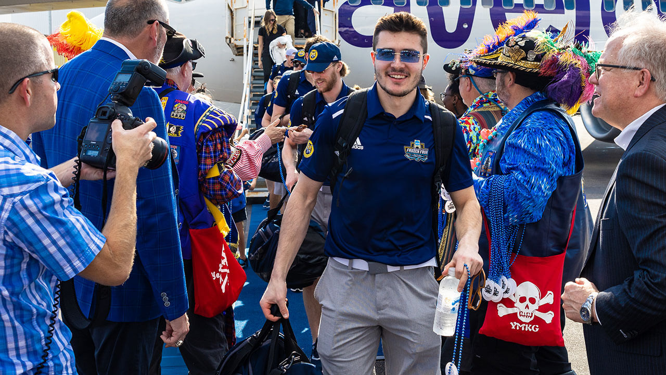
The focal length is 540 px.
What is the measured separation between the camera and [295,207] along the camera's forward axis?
7.93 feet

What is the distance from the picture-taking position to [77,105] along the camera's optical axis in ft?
7.25

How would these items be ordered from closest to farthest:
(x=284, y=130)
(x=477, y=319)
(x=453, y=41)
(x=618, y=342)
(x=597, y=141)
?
(x=618, y=342)
(x=477, y=319)
(x=284, y=130)
(x=453, y=41)
(x=597, y=141)

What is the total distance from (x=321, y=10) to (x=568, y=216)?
10.3 meters

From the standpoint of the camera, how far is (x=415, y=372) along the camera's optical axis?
90.4 inches

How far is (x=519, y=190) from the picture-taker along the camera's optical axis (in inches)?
102

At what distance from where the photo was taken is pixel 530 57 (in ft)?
9.40

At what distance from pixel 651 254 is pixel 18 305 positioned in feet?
6.15

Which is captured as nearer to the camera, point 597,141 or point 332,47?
point 332,47

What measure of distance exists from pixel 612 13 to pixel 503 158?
14.2m

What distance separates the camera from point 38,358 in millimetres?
1468

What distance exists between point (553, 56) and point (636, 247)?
54.0 inches

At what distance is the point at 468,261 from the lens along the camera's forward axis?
6.95 feet

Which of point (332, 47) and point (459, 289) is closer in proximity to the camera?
point (459, 289)

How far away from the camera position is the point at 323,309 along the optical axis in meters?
2.40

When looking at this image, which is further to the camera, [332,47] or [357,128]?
[332,47]

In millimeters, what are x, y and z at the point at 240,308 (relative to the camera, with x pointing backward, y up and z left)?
(-4926, -1101, 841)

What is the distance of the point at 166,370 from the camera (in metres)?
3.83

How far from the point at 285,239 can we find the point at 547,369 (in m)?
1.65

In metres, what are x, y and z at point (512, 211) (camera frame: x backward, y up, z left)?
(-2.64, -0.12, -0.88)

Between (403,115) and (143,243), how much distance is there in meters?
1.21

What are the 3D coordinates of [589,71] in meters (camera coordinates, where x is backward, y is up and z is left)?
(-2.96, 0.64, -1.40)

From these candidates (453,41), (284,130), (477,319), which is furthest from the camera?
(453,41)
